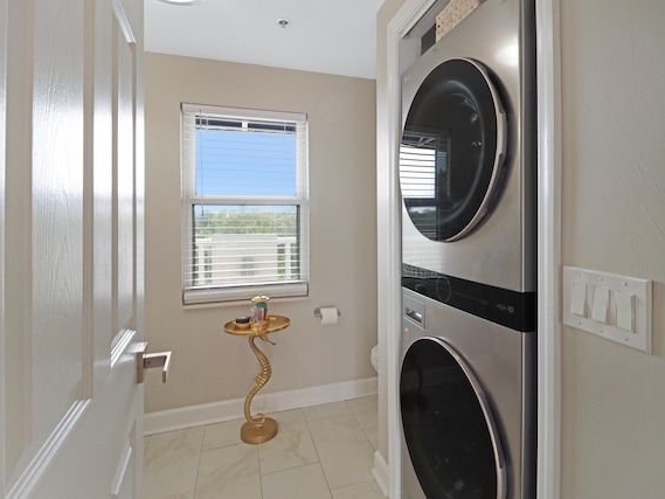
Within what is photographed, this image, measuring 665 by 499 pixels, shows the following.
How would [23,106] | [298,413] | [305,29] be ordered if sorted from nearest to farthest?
[23,106] → [305,29] → [298,413]

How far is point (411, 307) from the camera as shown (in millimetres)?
1319

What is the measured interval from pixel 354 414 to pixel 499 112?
85.6 inches

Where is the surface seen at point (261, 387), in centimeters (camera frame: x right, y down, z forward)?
(-46, 91, 223)

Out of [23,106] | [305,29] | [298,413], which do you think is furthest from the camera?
[298,413]

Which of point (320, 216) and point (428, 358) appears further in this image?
point (320, 216)

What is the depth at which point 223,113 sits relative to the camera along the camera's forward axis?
234cm

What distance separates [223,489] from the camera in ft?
5.64

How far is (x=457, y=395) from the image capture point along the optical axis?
1000 mm

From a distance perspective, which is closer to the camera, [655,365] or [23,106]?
[23,106]

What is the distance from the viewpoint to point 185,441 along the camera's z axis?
2.13 m

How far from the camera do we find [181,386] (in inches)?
90.2

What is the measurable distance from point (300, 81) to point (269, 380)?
218cm

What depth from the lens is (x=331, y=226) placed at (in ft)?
8.35

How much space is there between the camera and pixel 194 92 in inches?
89.6

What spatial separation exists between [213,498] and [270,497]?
0.28 m

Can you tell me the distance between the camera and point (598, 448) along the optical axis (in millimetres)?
655

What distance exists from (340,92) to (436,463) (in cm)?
239

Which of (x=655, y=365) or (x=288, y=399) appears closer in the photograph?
(x=655, y=365)

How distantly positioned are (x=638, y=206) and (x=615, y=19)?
1.20ft

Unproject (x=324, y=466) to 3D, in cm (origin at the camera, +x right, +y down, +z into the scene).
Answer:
(-4, 120, 184)

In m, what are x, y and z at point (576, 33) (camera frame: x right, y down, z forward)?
(0.52, -0.46, 0.69)

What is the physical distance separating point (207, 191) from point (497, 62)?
78.1 inches
